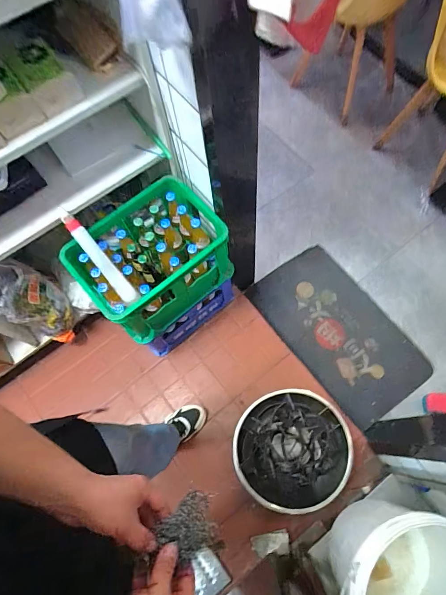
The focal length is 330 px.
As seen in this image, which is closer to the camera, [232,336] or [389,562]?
[389,562]

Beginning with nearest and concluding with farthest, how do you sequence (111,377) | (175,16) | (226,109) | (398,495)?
(175,16)
(226,109)
(398,495)
(111,377)

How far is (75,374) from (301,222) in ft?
4.071

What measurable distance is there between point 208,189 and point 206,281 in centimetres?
28.0

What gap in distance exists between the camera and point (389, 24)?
1.762m

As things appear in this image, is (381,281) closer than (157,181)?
No

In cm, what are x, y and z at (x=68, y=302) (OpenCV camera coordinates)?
(-54.9, 2.7, 125.6)

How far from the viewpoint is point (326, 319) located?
1481 mm

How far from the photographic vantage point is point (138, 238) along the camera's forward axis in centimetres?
113.1

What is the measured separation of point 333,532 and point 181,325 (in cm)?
84.7

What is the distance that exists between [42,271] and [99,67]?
0.653 m

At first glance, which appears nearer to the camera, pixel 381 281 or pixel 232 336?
pixel 232 336

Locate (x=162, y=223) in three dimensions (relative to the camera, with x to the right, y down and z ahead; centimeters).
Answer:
(-17.8, -21.6, 105.2)

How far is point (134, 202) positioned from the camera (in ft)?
3.468

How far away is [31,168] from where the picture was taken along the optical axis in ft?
3.134

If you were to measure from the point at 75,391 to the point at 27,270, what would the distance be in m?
0.467

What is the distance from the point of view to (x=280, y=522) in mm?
1057

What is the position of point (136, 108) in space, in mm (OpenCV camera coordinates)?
(-214, -476, 931)

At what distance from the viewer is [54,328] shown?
1.242 m

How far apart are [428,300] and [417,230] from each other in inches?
14.30

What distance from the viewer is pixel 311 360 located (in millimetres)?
1451

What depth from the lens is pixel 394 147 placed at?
1.914 metres

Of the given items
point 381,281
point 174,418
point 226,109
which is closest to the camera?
point 226,109
